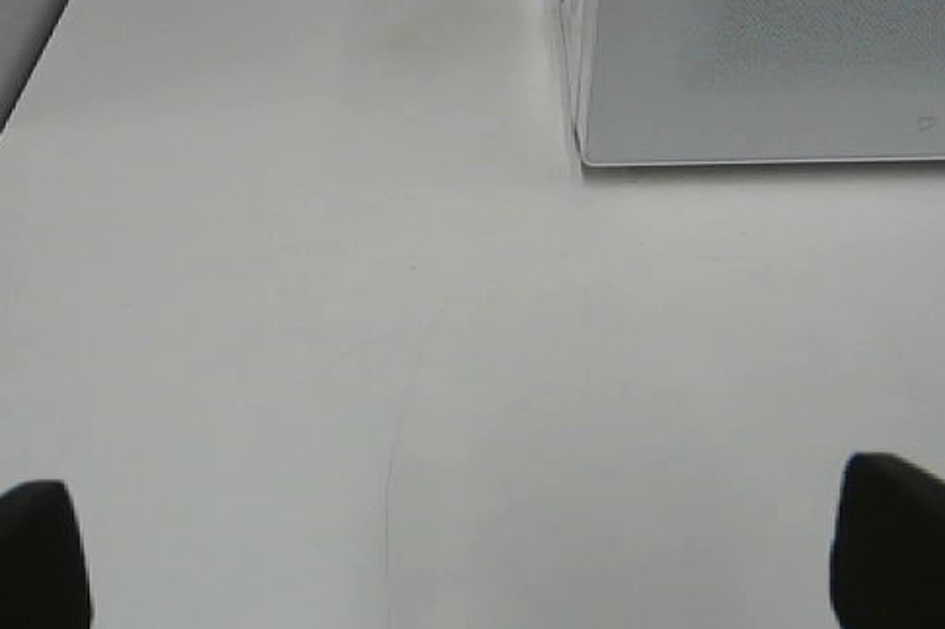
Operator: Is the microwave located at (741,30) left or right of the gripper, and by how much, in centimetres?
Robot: 14.1 centimetres right.
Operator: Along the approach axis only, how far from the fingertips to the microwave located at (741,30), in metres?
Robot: 0.386 metres.
